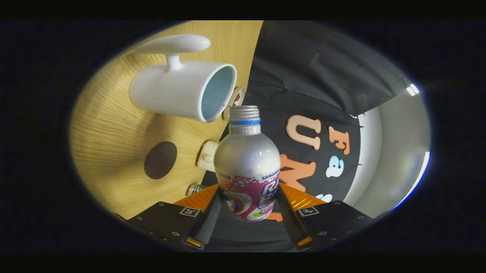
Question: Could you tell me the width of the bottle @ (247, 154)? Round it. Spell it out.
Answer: Two inches

